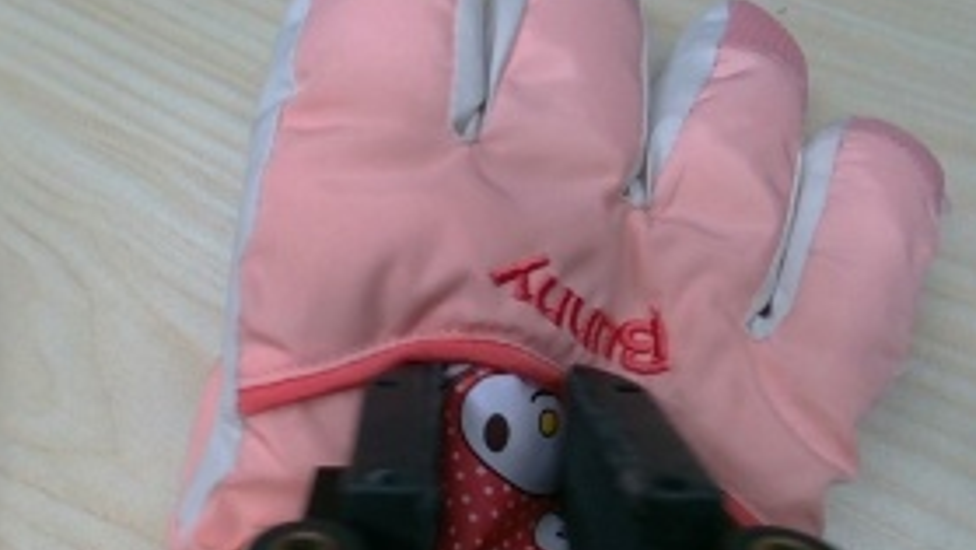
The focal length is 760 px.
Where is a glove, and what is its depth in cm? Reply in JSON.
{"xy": [529, 208], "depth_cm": 10.3}
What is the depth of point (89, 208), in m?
0.156
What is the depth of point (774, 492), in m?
0.095
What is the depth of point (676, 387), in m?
0.098
